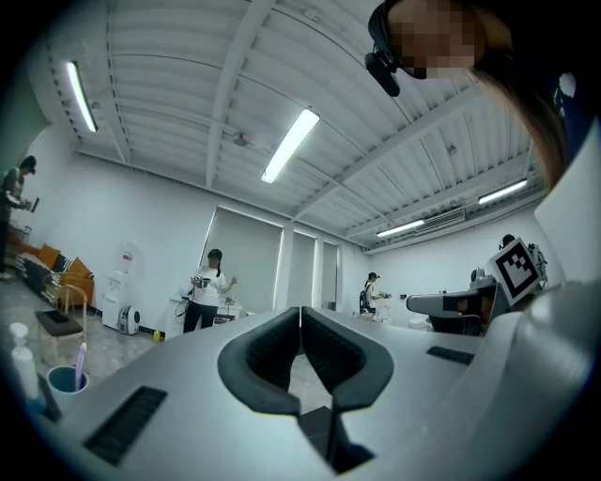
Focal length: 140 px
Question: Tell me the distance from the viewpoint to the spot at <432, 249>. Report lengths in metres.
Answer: 3.426 metres

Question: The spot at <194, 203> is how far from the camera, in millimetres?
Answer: 2585 millimetres

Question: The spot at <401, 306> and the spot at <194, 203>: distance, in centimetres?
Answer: 631.9 centimetres

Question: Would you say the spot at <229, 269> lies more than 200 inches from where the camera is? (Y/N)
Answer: N

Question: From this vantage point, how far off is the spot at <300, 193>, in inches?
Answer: 118.3 inches

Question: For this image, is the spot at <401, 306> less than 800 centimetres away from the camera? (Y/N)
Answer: Y

